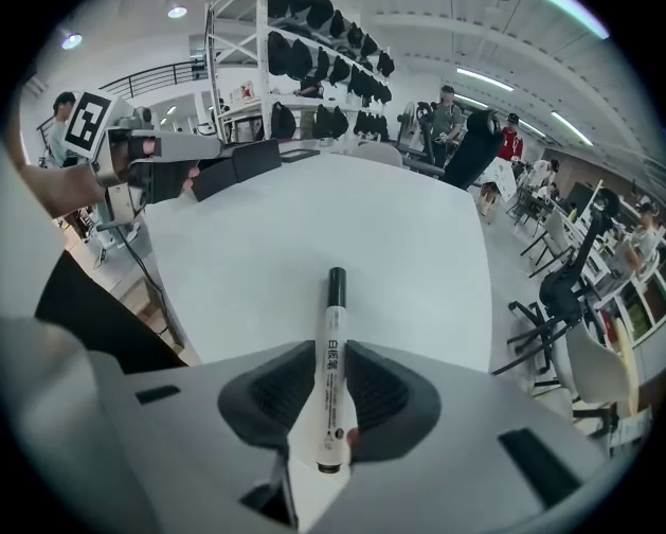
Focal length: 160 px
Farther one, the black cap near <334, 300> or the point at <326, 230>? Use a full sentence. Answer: Of the black cap near <334, 300> and the point at <326, 230>, the one farther from the camera is the point at <326, 230>.
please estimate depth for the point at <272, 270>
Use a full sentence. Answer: The z-distance from the camera to the point at <272, 270> is 0.156m.
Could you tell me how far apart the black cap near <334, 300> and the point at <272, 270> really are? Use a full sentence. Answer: The estimated distance from the point at <272, 270> to the black cap near <334, 300> is 0.072m.
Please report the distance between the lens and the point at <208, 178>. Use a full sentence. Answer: The distance between the lens and the point at <208, 178> is 0.258m.
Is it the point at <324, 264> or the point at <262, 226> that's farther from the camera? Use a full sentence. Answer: Of the point at <324, 264> and the point at <262, 226>, the one sitting further away is the point at <262, 226>.
